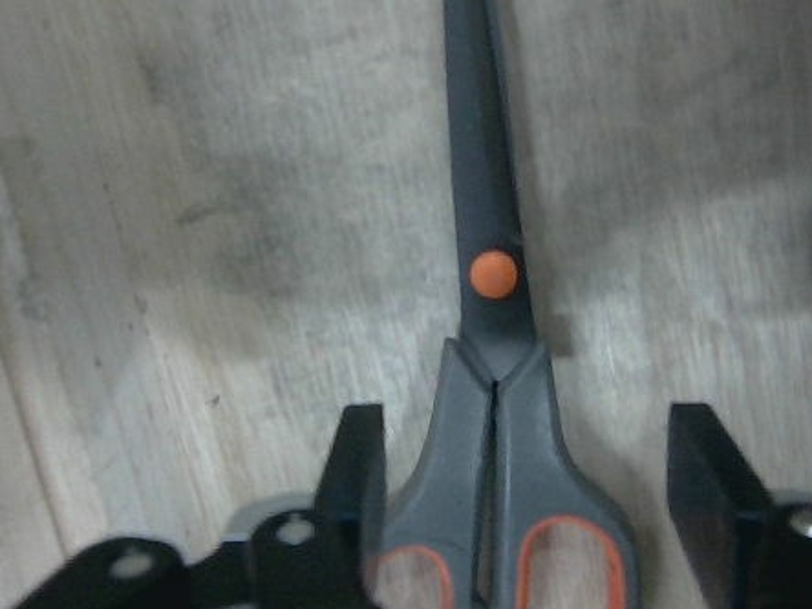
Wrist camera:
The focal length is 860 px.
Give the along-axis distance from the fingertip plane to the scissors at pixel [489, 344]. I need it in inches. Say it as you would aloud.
one inch
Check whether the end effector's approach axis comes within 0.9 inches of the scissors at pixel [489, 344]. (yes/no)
yes
